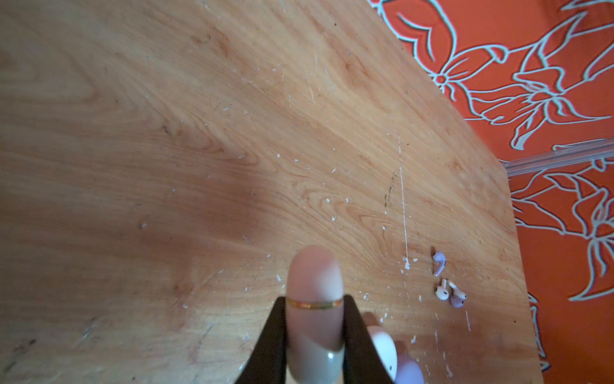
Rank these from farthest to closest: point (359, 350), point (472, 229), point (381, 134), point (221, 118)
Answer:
1. point (472, 229)
2. point (381, 134)
3. point (221, 118)
4. point (359, 350)

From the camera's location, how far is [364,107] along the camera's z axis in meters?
0.284

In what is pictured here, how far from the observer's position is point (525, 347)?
0.461 metres

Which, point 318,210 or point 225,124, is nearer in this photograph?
point 225,124

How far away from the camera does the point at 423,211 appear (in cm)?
32.1

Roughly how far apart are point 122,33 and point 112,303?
0.153 m

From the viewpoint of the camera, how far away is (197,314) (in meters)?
0.133

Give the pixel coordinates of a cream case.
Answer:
[313, 272]

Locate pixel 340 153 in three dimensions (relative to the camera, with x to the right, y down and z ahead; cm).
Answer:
(3.1, -3.3, 23.9)

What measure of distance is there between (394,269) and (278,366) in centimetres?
22.5

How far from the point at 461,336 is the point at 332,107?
1.170 feet

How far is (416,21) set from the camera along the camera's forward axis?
394 millimetres

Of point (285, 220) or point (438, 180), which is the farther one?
point (438, 180)

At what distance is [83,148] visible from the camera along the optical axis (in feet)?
0.385

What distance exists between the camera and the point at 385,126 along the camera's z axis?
306mm

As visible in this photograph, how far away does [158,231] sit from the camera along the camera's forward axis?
0.130 m

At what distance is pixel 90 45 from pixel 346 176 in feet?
0.703

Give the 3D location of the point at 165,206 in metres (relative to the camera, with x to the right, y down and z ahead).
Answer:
(-0.092, 0.013, 0.134)
